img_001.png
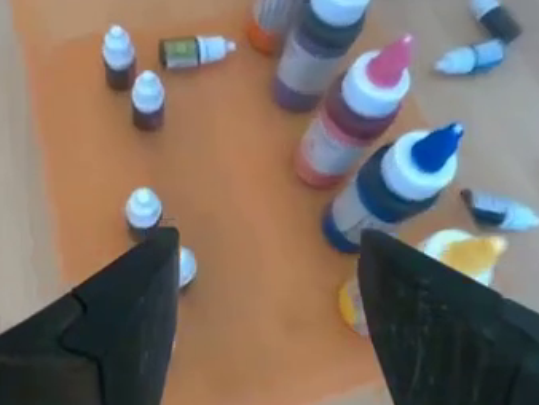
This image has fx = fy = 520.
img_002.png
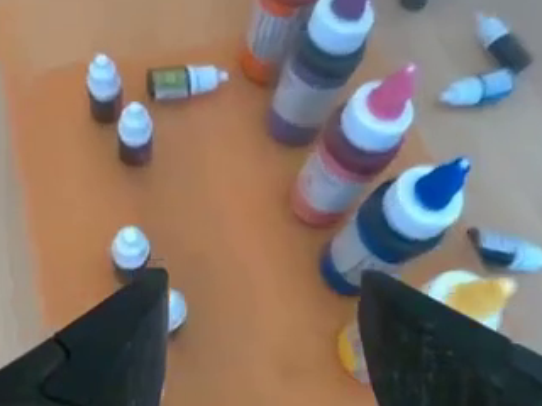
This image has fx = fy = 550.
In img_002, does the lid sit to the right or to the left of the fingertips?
left

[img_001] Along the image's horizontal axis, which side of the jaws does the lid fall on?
left

